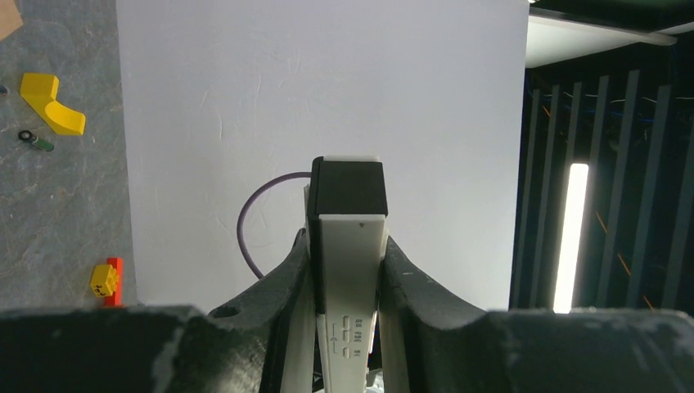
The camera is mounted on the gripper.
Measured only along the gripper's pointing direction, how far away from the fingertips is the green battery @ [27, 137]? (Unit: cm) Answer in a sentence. The forward distance from the fingertips along the gripper's pointing direction to the green battery @ [27, 137] is 17.6 centimetres.
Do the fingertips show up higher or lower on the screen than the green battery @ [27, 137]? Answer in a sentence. The fingertips are lower in the photo.
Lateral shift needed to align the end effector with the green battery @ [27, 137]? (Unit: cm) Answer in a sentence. The left/right gap between the gripper fingers and the green battery @ [27, 137] measures 30.4 centimetres left.
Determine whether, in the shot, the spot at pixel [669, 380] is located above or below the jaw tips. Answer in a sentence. The spot at pixel [669, 380] appears below the jaw tips in the shot.
